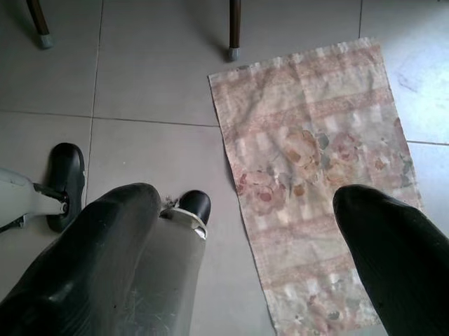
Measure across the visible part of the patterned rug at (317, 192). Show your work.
True span ≈ 39.8 cm
Edge pixels: (242, 212), (413, 168)
Span in pixels = √((413 − 242)² + (212 − 168)²) = 177 px
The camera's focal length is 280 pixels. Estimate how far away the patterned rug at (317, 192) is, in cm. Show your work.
Depth = focal length × true span / span in pixels = 280 × 39.8 / 177 = 63.0 cm
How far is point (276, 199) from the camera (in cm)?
62.8
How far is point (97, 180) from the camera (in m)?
0.630
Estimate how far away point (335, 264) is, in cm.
62.5
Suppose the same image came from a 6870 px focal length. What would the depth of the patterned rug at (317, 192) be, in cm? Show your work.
Depth = focal length × true span / span in pixels = 6870 × 39.8 / 177 = 1544.8 cm
